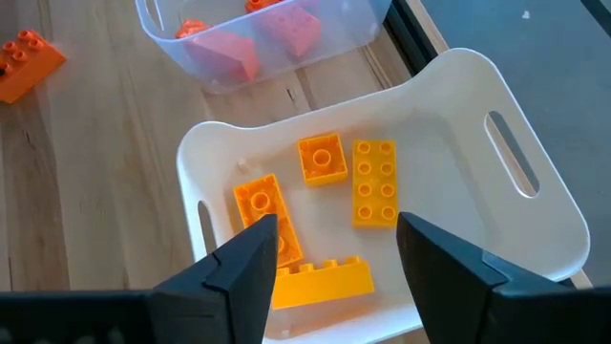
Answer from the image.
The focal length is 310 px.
- Scanning this photo from bottom to top, which do you reach first, the red-orange studded plastic brick seen at column 31, row 58 or the orange-yellow block seen at column 306, row 287? Format: JSON
- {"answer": "the orange-yellow block"}
- Which of the orange-yellow block seen at column 306, row 287 or the yellow block seen at column 374, row 153 leaves more empty space between itself and the bottom of the image? Format: JSON
- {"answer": "the yellow block"}
- Trimming the image from the bottom edge upward, which of the red-orange studded plastic brick seen at column 31, row 58 or the yellow block seen at column 374, row 153 stays visible longer? Format: JSON
- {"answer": "the red-orange studded plastic brick"}
- Does a tool sliding straight from the red-orange studded plastic brick seen at column 31, row 58 to the yellow block seen at column 374, row 153 move toward the image's left edge? Format: JSON
- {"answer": "no"}
- If sunlight bounced off a mirror at the red-orange studded plastic brick seen at column 31, row 58 and landed on the yellow block seen at column 374, row 153, which way in the frame would the reflected light travel, left or right? Format: JSON
- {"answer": "right"}
